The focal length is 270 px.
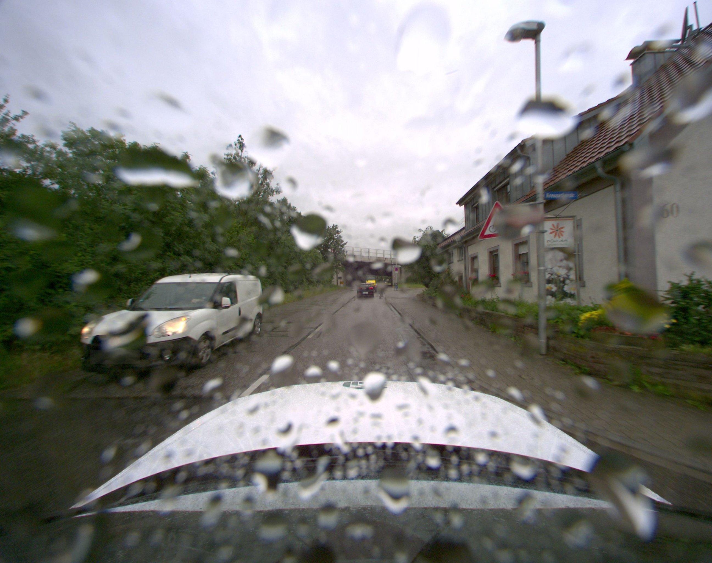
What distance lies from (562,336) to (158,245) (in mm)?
10979

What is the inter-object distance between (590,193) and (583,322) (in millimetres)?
3802

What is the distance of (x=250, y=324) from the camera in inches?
282

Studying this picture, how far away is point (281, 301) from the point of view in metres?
18.8

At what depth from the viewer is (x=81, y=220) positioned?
7927mm

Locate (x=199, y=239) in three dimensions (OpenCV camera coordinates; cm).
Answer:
(-629, -156, 1040)

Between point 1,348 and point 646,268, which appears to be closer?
point 1,348

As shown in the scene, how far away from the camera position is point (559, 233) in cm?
685

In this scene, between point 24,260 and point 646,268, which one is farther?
point 646,268

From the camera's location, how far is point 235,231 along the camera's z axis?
18.3 meters

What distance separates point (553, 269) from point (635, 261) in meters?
1.49

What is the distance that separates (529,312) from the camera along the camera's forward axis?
20.1 ft

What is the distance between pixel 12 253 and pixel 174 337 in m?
3.39

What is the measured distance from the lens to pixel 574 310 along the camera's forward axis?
5566mm

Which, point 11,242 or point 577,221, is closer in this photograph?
point 11,242

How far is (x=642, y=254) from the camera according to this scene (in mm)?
5775

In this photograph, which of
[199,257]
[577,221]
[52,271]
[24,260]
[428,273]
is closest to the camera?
[24,260]

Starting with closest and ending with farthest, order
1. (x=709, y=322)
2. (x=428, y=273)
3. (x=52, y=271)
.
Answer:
(x=709, y=322)
(x=52, y=271)
(x=428, y=273)

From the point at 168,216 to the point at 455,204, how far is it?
859 cm

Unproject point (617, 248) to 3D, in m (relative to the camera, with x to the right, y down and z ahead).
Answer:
(5.82, -0.70, 6.05)

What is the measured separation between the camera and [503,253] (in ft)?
37.9

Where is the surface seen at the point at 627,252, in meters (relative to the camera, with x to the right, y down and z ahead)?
(5.93, -0.59, 5.92)

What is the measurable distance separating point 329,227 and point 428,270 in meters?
46.1
